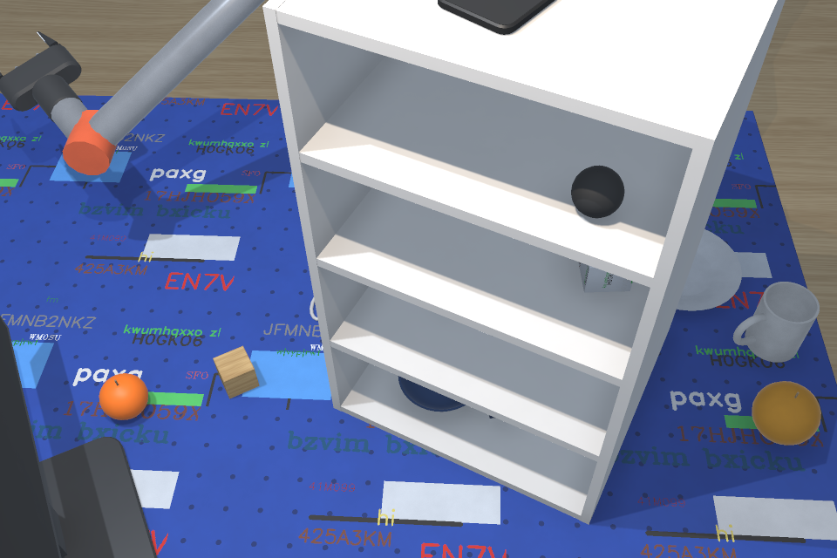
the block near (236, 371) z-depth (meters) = 1.09
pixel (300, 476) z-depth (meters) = 1.04
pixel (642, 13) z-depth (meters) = 0.64
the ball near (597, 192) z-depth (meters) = 0.67
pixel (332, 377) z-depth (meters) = 1.05
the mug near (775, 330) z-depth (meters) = 1.10
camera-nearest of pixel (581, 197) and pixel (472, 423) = pixel (581, 197)
